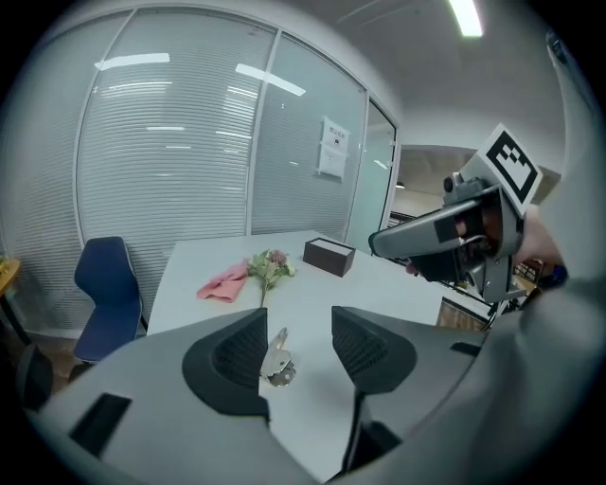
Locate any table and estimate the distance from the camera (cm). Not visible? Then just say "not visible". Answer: (311, 290), 46.3cm
